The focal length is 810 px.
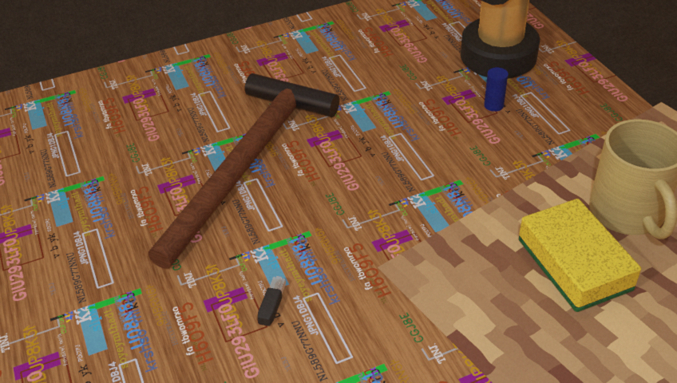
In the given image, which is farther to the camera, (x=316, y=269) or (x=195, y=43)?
(x=195, y=43)

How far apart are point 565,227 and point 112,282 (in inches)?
16.75

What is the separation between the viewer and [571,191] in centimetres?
82.2

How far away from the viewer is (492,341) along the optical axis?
0.69m

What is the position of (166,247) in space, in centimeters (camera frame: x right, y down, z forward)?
(-16.1, 5.3, 75.5)

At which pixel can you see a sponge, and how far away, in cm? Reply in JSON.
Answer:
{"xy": [579, 254], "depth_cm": 71.9}

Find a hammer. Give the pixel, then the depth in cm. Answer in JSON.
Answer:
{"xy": [240, 158], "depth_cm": 84.3}

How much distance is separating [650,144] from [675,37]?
5.434 feet

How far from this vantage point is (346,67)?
39.08 inches

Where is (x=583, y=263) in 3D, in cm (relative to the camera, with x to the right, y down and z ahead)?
(21.7, 6.4, 71.2)

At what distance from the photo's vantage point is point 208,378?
2.227 ft

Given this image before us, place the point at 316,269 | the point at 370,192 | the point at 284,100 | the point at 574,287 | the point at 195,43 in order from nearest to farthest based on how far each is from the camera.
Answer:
the point at 574,287, the point at 316,269, the point at 370,192, the point at 284,100, the point at 195,43

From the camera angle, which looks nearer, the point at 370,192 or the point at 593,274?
the point at 593,274

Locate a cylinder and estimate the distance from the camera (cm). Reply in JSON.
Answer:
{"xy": [496, 89], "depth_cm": 89.9}

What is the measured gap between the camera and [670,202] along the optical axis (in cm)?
71.0

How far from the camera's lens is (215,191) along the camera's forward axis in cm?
80.9

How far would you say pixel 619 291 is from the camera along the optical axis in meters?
0.72

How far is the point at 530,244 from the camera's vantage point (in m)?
0.76

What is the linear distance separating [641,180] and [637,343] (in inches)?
5.77

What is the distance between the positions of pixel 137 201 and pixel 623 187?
480 mm

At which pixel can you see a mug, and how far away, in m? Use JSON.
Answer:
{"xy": [635, 187], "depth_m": 0.736}
